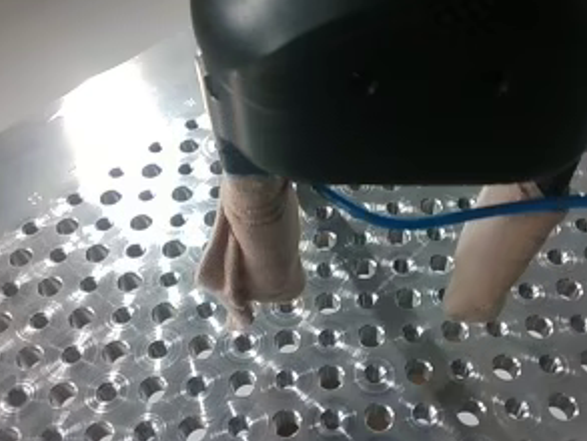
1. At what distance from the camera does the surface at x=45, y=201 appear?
25.8 cm
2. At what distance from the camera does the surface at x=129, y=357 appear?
20.6 cm
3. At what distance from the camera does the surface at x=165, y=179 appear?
26.1 cm
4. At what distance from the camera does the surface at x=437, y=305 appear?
20.7 cm
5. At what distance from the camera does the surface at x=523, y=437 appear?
17.4 cm
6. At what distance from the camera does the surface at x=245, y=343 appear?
20.5 cm
